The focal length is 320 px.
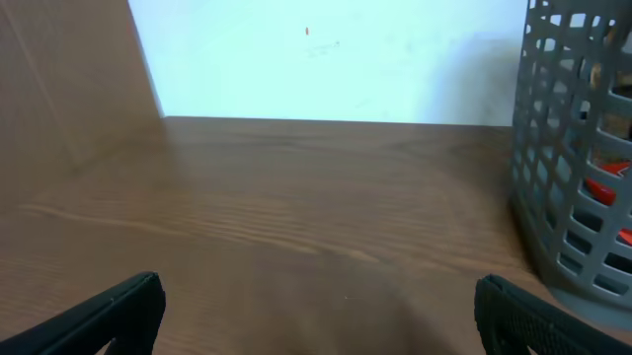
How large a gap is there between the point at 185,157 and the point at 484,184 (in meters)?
0.47

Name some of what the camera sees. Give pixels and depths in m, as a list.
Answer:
- white wall (336, 59): 0.578 m
- container (573, 148): 0.213 m

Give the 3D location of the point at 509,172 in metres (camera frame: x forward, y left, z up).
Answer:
(0.441, -0.264, 0.008)

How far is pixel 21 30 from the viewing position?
45.0cm

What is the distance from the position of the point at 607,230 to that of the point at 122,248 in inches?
17.42

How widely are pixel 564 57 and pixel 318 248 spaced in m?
0.27

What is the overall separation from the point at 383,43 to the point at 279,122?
24.6 cm

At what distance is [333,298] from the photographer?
289 millimetres

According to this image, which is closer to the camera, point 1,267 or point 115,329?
point 115,329

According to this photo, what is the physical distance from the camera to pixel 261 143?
57.5 cm

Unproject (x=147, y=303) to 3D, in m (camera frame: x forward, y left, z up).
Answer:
(0.088, 0.047, -0.035)

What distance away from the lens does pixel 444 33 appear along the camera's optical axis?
51.7cm

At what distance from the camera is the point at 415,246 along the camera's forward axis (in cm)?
33.6

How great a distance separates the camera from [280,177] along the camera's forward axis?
18.56 inches

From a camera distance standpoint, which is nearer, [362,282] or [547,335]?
[547,335]

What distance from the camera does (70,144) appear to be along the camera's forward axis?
21.07 inches

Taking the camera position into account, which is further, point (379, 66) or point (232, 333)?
point (379, 66)

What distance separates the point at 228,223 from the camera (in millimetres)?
390
